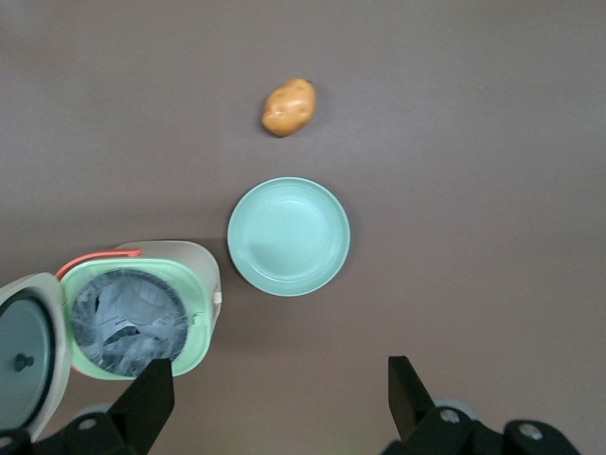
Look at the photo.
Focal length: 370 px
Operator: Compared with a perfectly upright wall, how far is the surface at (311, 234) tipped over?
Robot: 88 deg.
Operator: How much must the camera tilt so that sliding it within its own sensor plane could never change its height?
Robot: 10 deg.
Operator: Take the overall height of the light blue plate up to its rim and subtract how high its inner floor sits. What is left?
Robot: 1.7 cm.
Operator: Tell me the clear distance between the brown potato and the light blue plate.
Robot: 6.6 cm.
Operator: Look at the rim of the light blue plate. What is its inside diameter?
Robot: 18.6 cm.
